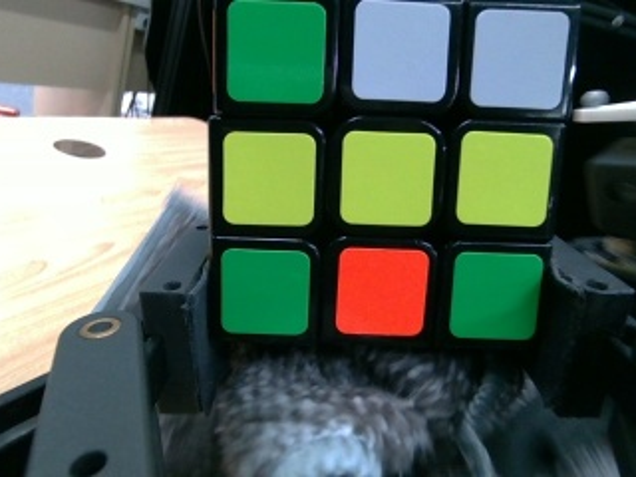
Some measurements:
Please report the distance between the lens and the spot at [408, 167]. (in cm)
It's about 7.6cm away.

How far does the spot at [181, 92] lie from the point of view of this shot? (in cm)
Around 140.5cm.

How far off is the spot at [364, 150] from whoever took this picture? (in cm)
Its depth is about 7.5cm.

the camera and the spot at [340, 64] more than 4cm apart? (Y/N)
Y.

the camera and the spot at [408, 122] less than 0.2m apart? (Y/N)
Y.

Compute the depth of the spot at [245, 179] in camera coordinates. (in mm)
Somewhere near 77mm.

